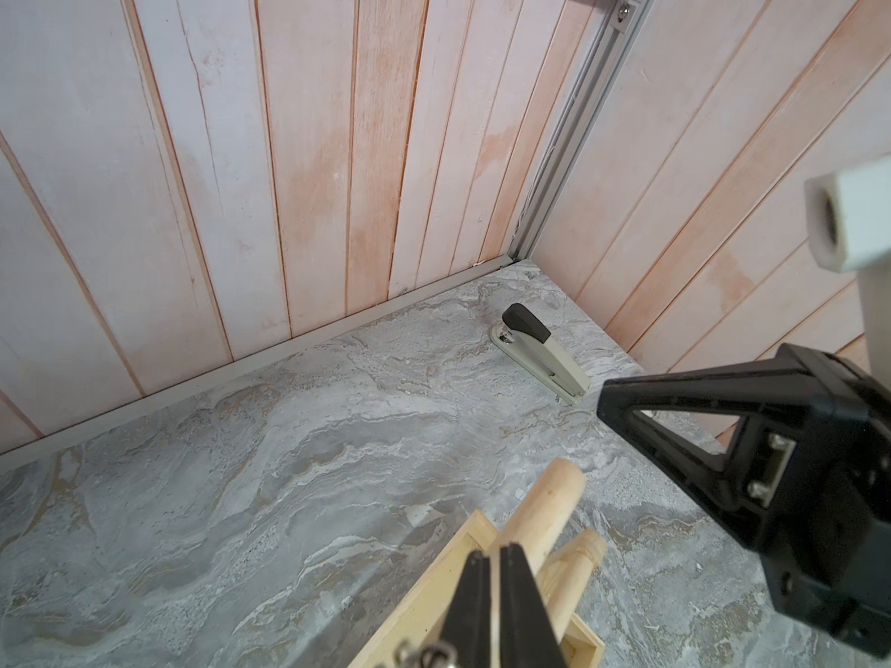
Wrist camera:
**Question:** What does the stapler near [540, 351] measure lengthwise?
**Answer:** 0.140m

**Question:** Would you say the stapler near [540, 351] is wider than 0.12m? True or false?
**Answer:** False

